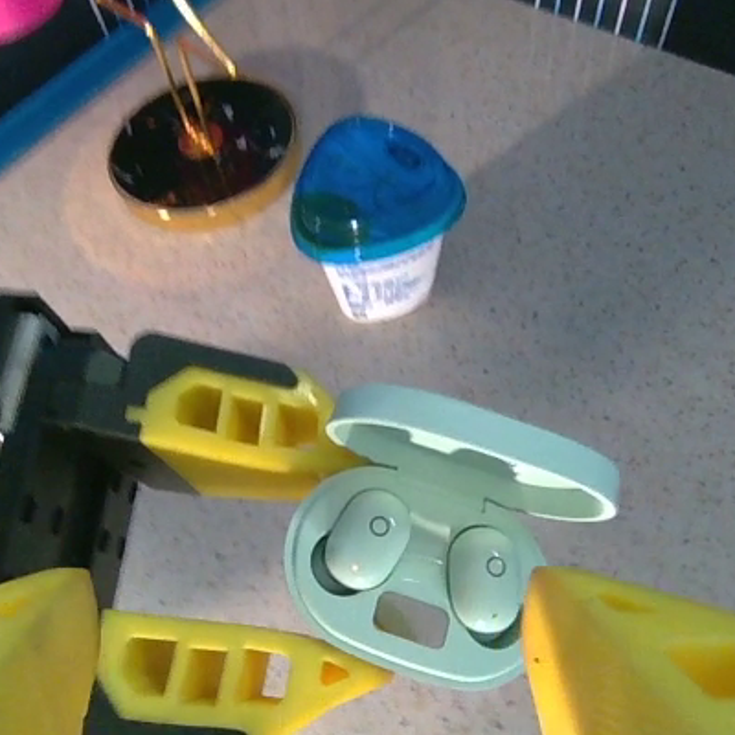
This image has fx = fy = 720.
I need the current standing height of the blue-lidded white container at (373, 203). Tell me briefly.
In this pose, the height of the blue-lidded white container at (373, 203) is 10.9 centimeters.

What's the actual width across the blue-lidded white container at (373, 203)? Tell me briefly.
In reality, the blue-lidded white container at (373, 203) is 8.9 centimeters wide.

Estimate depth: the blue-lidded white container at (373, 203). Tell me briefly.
The blue-lidded white container at (373, 203) is at a depth of 40.1 centimeters.

